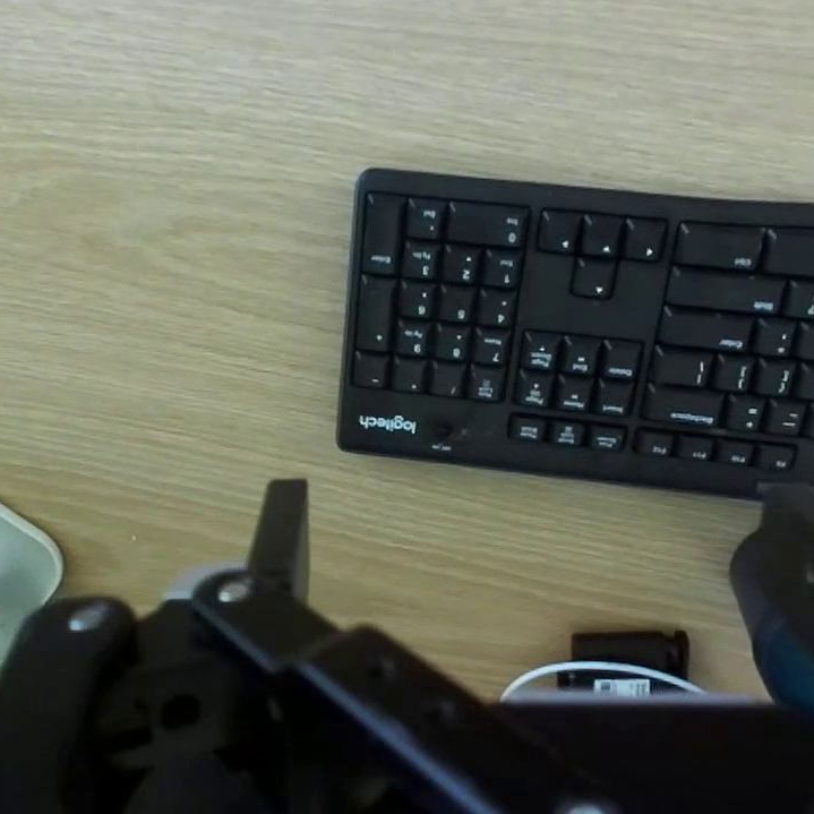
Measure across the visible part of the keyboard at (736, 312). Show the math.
True span ≈ 14.2 cm
Endpoints: (719, 494), (747, 201)
Span in pixels = √((747 - 719)² + (494 - 201)²) = 294 px
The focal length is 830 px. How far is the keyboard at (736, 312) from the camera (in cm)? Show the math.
Distance = focal length × true span / span in pixels = 830 × 14.2 / 294 = 40.1 cm
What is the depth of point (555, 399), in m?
0.407
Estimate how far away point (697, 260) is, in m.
0.377
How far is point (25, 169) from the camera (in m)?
0.416
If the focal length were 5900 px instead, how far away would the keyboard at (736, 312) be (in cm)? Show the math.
Distance = focal length × true span / span in pixels = 5900 × 14.2 / 294 = 285.0 cm
